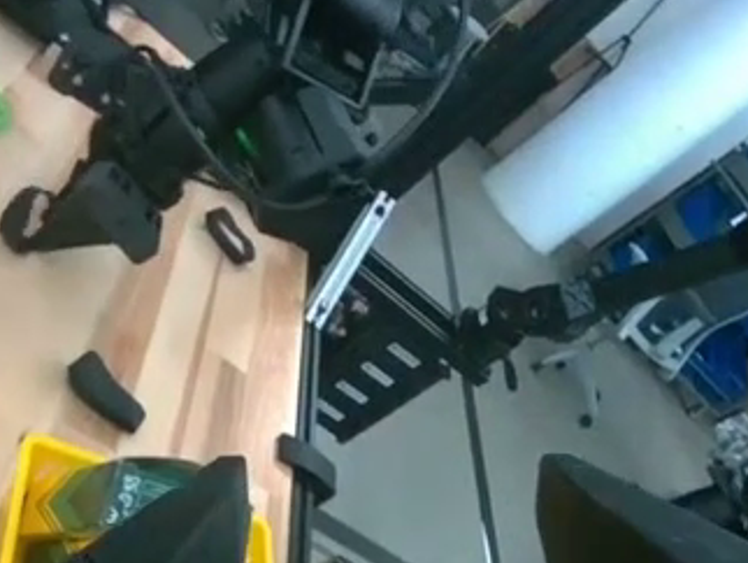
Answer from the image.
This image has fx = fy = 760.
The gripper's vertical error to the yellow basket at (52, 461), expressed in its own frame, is 11.6 centimeters down.
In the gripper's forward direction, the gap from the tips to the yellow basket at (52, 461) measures 22.6 centimeters.
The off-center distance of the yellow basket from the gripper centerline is 14.6 centimeters to the left.
